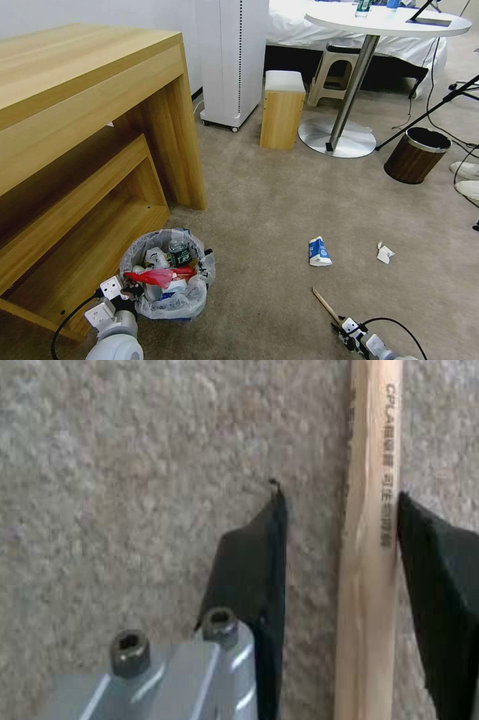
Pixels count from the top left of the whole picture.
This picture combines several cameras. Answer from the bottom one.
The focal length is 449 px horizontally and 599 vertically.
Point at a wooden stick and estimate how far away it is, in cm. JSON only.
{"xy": [370, 478], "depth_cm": 12.3}
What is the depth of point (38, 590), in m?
0.105
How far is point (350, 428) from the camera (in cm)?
13.1
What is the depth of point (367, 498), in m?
0.122
